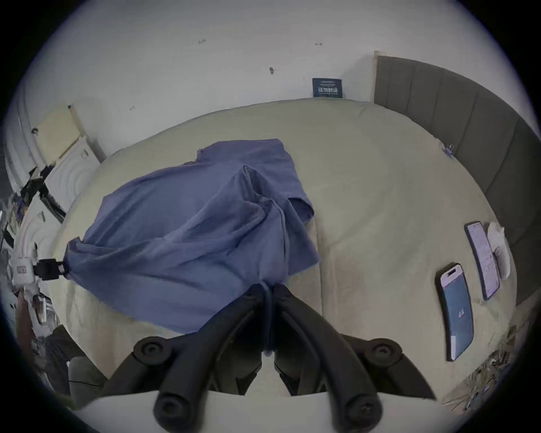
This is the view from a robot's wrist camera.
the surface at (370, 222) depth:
20 cm
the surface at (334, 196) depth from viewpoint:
24 cm
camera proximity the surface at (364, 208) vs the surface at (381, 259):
the surface at (381, 259)
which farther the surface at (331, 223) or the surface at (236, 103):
the surface at (236, 103)
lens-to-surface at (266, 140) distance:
35 cm
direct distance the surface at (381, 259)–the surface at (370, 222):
6 cm
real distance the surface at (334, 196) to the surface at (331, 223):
5 cm
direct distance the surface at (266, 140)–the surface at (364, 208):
27 cm
